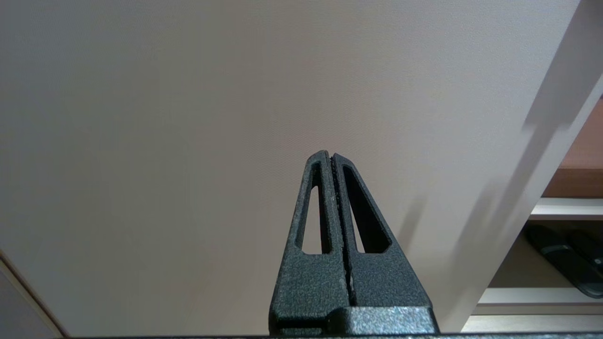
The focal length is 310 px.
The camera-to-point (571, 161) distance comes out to 69.3 cm.
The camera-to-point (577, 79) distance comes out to 41.2 cm.
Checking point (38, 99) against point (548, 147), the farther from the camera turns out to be point (548, 147).
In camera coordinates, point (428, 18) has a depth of 36.1 cm.
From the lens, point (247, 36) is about 36.5 cm away.
